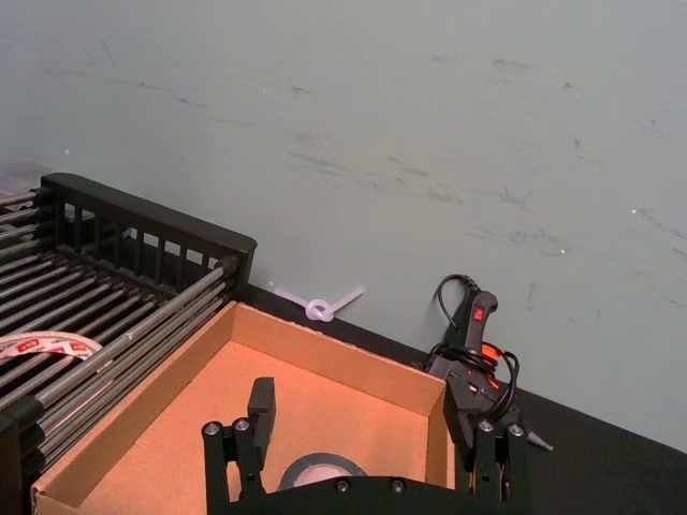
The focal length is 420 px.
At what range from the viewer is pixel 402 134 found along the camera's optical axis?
0.382 metres

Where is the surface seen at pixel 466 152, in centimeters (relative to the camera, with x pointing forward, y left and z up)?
(37.2, -10.6, 9.8)

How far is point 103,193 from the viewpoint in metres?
0.382

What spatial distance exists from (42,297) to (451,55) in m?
0.401

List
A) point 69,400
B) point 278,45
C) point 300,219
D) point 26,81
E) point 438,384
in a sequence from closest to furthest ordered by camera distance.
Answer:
point 69,400 < point 438,384 < point 278,45 < point 300,219 < point 26,81

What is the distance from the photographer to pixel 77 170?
503 mm

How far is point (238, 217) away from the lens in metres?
0.458

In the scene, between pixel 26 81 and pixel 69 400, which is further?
pixel 26 81

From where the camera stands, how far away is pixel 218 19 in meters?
0.394

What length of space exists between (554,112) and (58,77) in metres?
0.514

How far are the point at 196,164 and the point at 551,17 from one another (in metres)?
0.354

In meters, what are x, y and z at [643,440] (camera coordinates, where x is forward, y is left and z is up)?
(0.408, -0.290, -0.172)

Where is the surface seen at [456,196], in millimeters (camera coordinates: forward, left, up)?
(387, -101, 61)

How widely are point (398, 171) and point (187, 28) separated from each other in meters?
0.248

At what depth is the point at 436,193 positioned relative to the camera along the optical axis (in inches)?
15.37

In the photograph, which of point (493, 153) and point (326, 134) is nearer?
point (493, 153)

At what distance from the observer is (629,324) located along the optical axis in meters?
0.382

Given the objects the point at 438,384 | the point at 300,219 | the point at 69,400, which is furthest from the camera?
the point at 300,219

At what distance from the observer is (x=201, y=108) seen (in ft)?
1.407

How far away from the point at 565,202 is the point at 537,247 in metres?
0.046

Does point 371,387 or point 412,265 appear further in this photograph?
point 412,265

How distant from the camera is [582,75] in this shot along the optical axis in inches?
13.01

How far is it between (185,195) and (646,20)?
0.444 m
